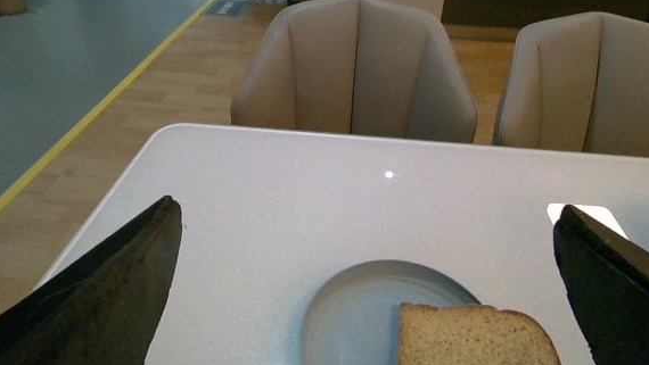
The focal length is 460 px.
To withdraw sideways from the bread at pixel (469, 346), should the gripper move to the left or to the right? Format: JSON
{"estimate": "left"}
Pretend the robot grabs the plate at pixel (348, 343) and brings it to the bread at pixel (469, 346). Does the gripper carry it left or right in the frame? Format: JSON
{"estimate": "right"}
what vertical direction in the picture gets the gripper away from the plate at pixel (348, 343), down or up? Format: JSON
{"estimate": "up"}
